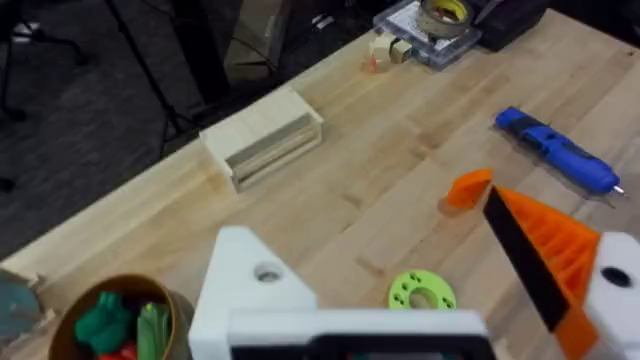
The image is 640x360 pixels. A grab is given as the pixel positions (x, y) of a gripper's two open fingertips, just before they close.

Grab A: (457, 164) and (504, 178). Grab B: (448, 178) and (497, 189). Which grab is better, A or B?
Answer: B

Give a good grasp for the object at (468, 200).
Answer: [[463, 164], [481, 204]]

